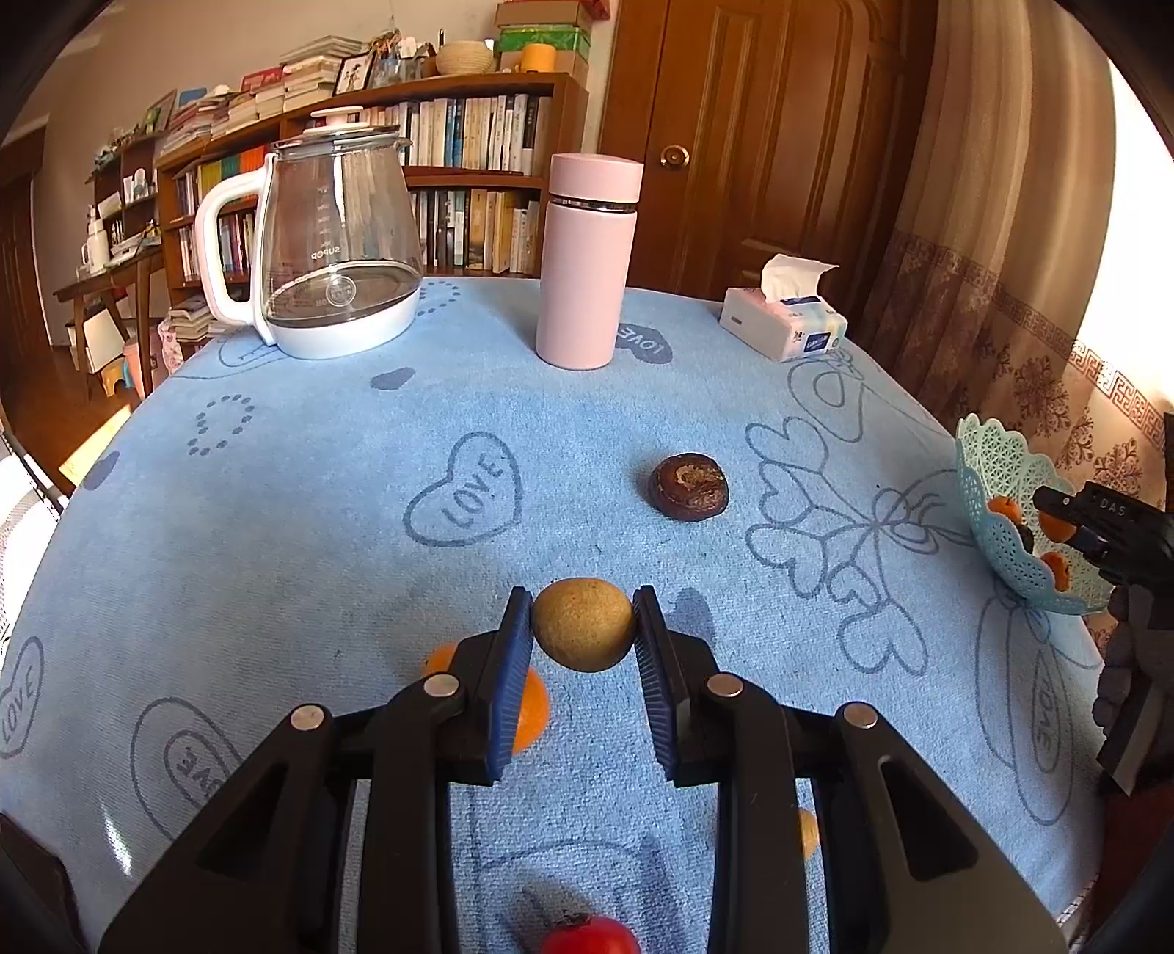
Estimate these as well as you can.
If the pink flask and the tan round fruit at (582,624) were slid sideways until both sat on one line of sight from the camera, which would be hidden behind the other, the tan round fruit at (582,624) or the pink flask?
The pink flask.
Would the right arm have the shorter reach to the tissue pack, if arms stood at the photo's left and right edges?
Yes.
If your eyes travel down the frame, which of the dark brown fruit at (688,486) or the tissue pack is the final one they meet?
The dark brown fruit.
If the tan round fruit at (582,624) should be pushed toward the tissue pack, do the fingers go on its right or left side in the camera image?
Left.
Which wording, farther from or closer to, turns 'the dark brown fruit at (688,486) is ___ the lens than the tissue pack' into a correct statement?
Closer to.
